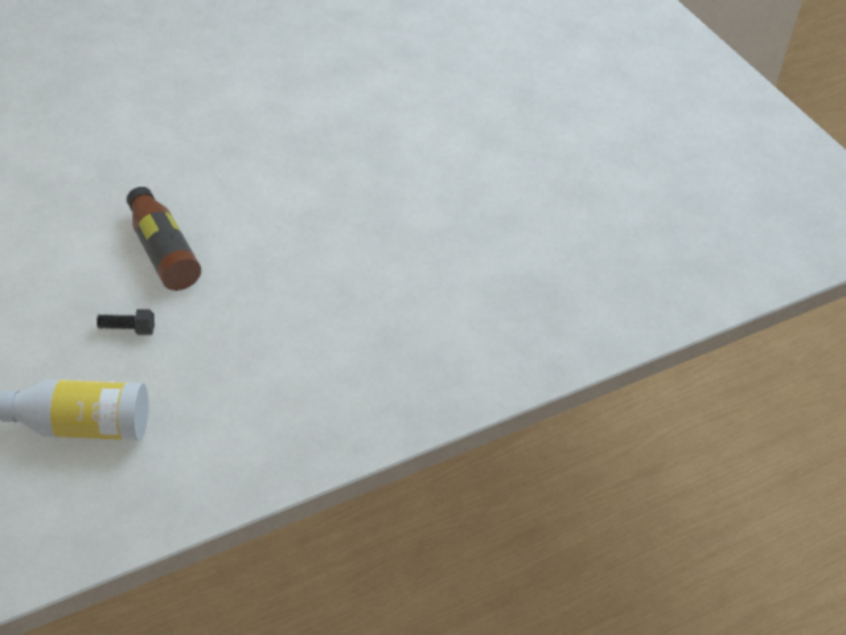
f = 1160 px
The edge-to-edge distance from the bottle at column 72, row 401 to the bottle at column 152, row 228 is 14.7 centimeters.
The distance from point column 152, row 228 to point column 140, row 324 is 12.0 centimeters.
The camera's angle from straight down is 42 degrees.
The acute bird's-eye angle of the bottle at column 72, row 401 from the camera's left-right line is 2 degrees.
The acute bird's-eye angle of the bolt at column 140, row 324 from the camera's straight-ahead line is 89 degrees.
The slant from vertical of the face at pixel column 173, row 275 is 0 degrees.
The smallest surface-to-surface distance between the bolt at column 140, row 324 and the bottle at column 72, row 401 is 8.4 centimeters.
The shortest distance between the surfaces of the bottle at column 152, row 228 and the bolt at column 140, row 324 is 3.5 centimeters.
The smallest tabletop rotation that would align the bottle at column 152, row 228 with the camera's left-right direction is 62 degrees.
